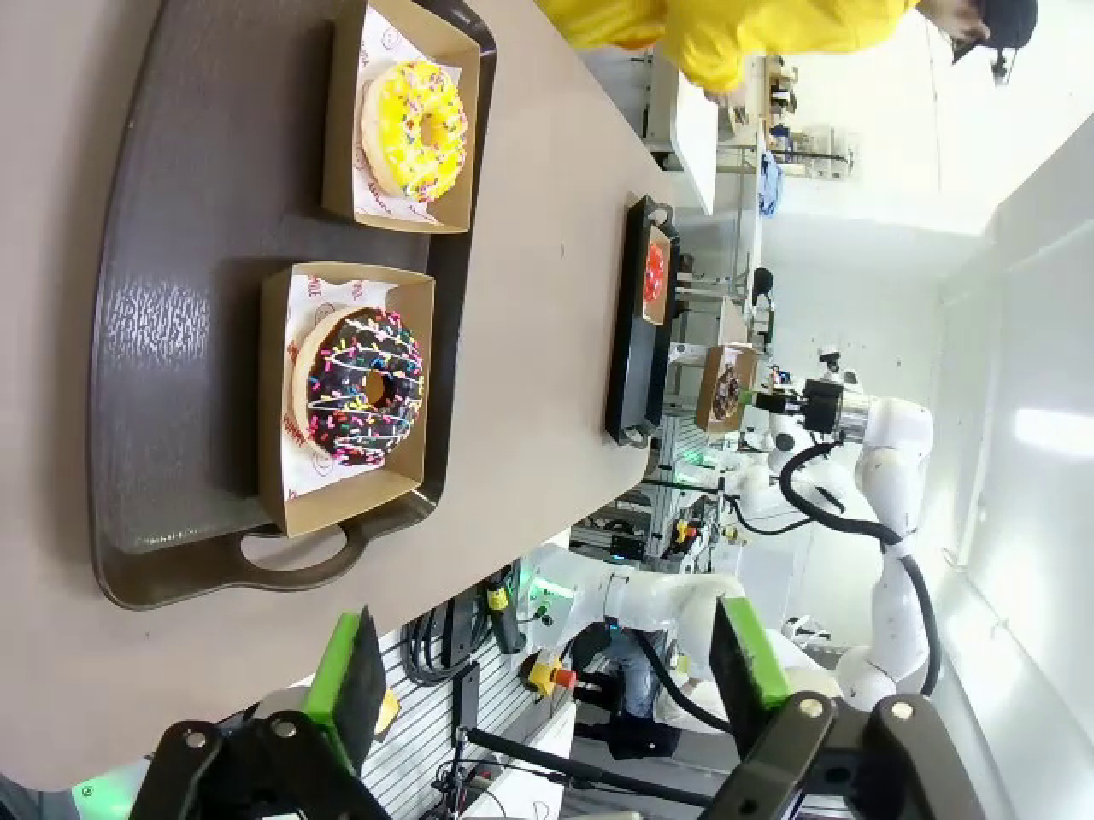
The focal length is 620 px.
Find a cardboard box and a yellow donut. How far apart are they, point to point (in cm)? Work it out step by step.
Cardboard box: at (335, 503), depth: about 35.4 cm
Yellow donut: at (412, 110), depth: about 33.8 cm
Offset in the image plane: about 24.2 cm
Depth offset = 35.4 - 33.8 = 1.6 cm
Distance = sqrt(offset in the image plane^2 + depth offset^2) = sqrt(24.2^2 + 1.6^2) = 24.3 cm
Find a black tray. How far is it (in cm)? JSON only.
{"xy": [214, 204], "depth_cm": 26.8}
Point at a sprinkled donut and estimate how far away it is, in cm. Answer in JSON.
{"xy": [354, 342], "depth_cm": 33.0}
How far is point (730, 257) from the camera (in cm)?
399.6
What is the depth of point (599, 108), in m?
0.732
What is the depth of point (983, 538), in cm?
308.4
